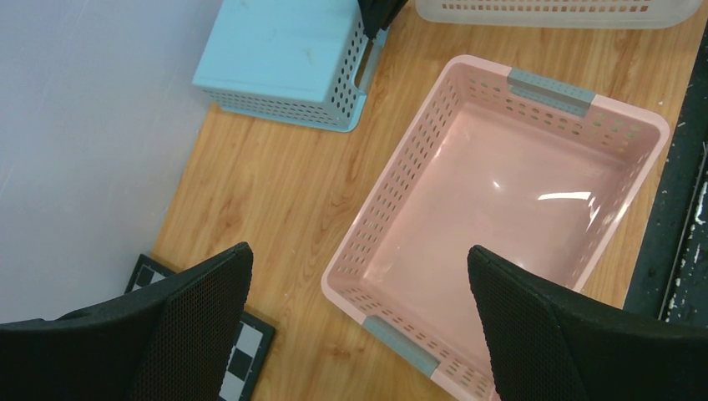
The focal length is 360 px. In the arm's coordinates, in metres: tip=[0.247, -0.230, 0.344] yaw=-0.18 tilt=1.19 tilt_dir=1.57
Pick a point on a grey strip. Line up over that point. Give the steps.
Grey strip: at (402, 344)
Going straight down, the gripper lands at: (470, 288)
Gap right in the picture ≈ -0.049 m
Gap up in the picture ≈ -0.058 m
Picture right, in the arm's axes = (cos(yaw), sin(yaw)) = (cos(-0.18), sin(-0.18)) = (0.984, -0.179)
Picture up, in the arm's axes = (-sin(yaw), cos(yaw)) = (0.179, 0.984)
Move = gap right × picture right + gap up × picture up = -0.049 × (0.984, -0.179) + (-0.058) × (0.179, 0.984) = (-0.059, -0.048) m
Goal = tip + move = (0.247, -0.230) + (-0.059, -0.048) = (0.188, -0.278) m
Distance to move = √((-0.059)² + (-0.048)²) = 0.076 m
Lined up before the move (within 0.02 m)? 0.076 ≥ 0.02, so no
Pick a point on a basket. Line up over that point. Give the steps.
Basket: at (517, 169)
Going straight down, the gripper lands at: (470, 288)
Gap right in the picture ≈ 0.066 m
Gap up in the picture ≈ 0.133 m
Picture right, in the arm's axes = (cos(yaw), sin(yaw)) = (cos(-0.18), sin(-0.18)) = (0.984, -0.179)
Picture up, in the arm's axes = (-sin(yaw), cos(yaw)) = (0.179, 0.984)
Move = gap right × picture right + gap up × picture up = 0.066 × (0.984, -0.179) + 0.133 × (0.179, 0.984) = (0.089, 0.119) m
Goal = tip + move = (0.247, -0.230) + (0.089, 0.119) = (0.336, -0.111) m
Distance to move = √(0.089² + 0.119²) = 0.149 m
Lined up before the move (within 0.02 m)? 0.149 ≥ 0.02, so no
